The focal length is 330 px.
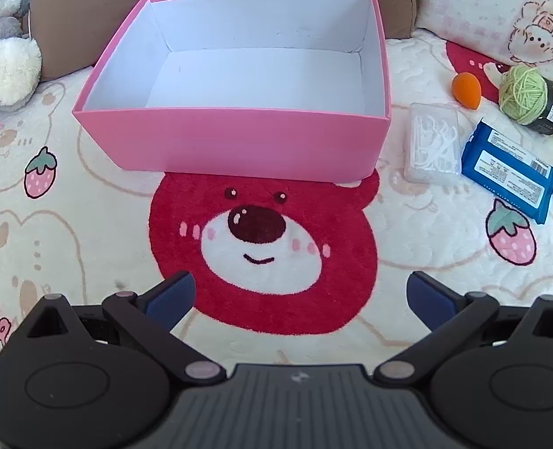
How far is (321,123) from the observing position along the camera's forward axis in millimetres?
240

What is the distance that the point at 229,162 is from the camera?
312mm

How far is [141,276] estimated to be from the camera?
30.1 cm

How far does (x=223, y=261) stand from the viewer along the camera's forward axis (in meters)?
0.30

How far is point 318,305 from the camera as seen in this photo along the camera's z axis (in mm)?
283

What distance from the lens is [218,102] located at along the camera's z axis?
0.37 metres

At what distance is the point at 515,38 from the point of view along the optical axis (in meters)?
0.34

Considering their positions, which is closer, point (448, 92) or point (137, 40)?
point (137, 40)

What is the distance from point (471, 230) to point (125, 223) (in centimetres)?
36.2

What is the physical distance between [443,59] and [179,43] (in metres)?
0.38

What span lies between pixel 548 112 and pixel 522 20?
15.8 centimetres

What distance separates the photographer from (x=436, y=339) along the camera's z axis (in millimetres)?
70

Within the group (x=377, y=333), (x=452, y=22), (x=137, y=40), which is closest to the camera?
(x=377, y=333)

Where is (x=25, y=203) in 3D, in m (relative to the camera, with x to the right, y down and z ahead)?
(-0.332, -0.019, 0.342)

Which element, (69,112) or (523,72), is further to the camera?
(69,112)

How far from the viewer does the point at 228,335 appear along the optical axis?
0.27m

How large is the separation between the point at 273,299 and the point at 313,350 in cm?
5.7

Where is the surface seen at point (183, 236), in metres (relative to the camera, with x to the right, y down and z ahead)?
(-0.091, 0.012, 0.316)

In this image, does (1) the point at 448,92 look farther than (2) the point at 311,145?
Yes

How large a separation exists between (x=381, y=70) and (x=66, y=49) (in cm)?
46.3

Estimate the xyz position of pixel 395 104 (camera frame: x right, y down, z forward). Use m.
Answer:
(0.144, -0.144, 0.362)

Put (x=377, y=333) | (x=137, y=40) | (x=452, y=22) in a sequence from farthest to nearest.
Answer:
(x=452, y=22) > (x=137, y=40) > (x=377, y=333)

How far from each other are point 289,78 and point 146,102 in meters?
0.19
